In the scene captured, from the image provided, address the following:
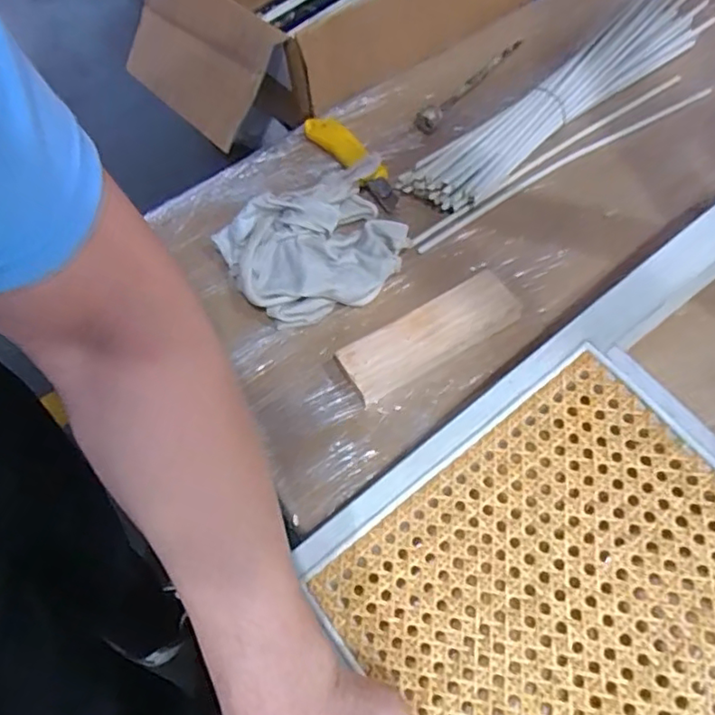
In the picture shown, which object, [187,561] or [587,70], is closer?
[187,561]

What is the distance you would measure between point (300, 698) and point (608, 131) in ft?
2.065

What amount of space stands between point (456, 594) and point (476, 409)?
5.30 inches

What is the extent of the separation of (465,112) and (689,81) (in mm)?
255

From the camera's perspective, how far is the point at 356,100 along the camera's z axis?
2.478ft

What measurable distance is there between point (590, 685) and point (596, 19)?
74.2 cm

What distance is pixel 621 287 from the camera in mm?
472

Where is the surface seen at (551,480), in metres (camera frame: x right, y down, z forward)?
(0.138, 0.087, 0.431)

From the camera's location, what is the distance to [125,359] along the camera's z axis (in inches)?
11.84

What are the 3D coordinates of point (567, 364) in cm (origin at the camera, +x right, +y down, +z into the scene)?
(16.0, 0.5, 46.2)

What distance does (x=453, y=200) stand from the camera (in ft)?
2.049

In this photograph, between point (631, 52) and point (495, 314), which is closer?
point (495, 314)

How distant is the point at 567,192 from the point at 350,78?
0.328 metres

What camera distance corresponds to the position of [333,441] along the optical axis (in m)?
0.529

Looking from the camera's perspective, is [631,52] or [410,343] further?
[631,52]

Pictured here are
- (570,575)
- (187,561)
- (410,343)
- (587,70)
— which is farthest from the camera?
(587,70)

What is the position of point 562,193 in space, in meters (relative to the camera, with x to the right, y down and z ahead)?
(0.212, -0.169, 0.627)

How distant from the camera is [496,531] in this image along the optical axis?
42.7cm

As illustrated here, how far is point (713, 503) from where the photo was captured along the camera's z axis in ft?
1.331

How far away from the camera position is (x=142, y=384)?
0.982 ft

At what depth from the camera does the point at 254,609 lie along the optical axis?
310mm

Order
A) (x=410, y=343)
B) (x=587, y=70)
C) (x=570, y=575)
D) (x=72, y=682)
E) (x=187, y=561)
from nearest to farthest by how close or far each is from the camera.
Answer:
(x=187, y=561), (x=570, y=575), (x=410, y=343), (x=72, y=682), (x=587, y=70)

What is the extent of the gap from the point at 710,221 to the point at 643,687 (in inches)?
13.59
